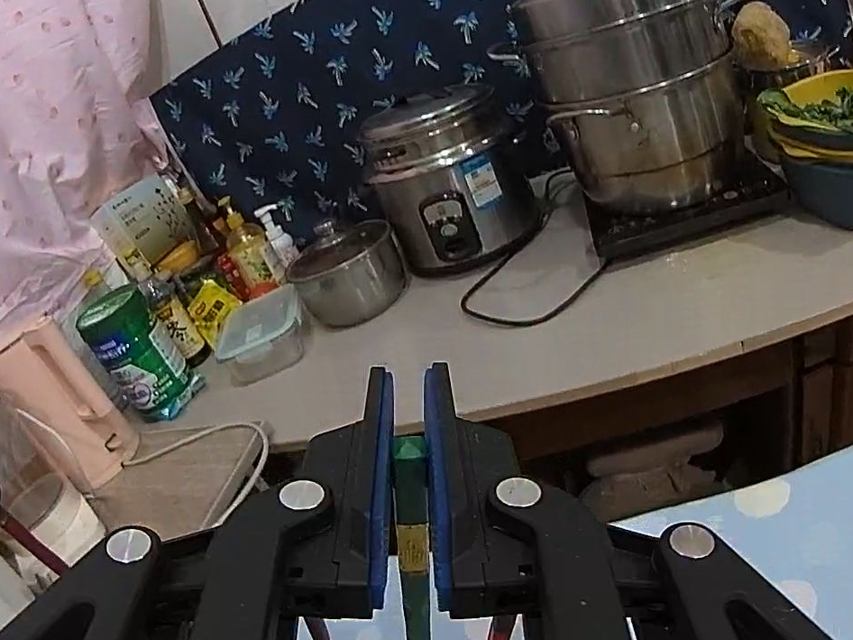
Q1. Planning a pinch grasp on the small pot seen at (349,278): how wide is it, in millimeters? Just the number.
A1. 174

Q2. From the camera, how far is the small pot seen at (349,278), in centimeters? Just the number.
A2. 85.4

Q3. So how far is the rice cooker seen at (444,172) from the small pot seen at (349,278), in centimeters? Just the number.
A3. 21.6

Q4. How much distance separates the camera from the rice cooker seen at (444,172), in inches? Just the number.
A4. 31.9

